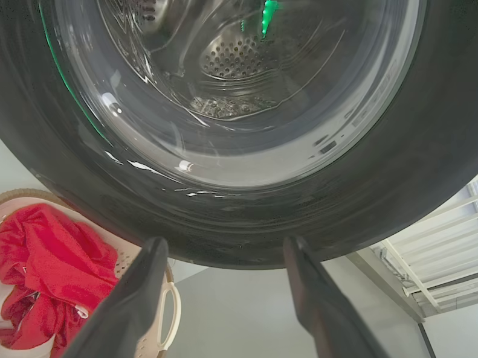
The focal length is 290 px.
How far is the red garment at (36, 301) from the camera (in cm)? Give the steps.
Physical size ≈ 17.6 cm
Edge pixels: (20, 349), (66, 215)
Apparent size = √((66 - 20)² + (349 - 215)²) = 142 px
Distance = focal length × physical size / apparent size = 290 × 17.6 / 142 = 35.9 cm
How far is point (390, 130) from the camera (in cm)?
27.8
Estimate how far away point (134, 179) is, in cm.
33.1
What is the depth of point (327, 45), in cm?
28.5
